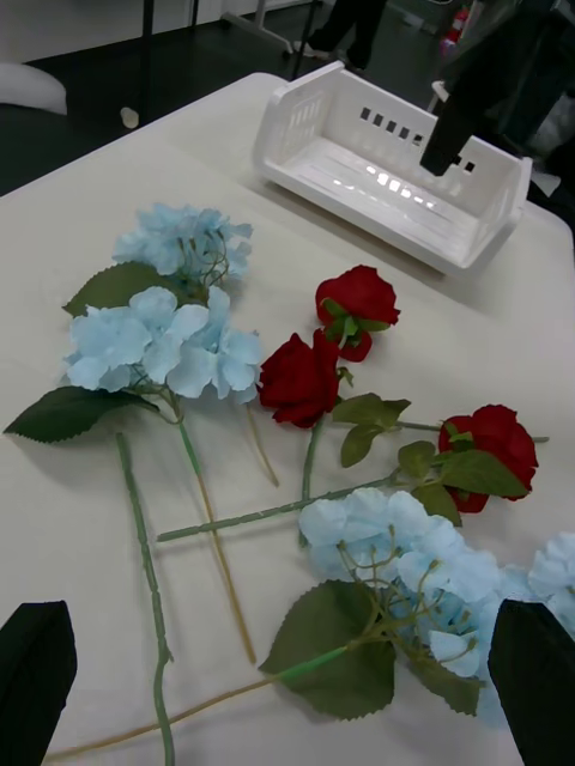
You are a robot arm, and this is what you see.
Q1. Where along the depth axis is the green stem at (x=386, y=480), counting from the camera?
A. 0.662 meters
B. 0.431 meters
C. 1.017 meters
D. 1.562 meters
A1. B.

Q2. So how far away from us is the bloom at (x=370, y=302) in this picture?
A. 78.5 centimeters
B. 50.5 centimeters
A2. B.

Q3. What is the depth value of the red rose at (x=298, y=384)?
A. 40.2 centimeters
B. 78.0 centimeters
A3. A.

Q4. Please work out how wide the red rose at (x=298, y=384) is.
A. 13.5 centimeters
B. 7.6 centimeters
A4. B.

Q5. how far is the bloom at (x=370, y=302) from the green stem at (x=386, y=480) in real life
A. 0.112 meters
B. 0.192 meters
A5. B.

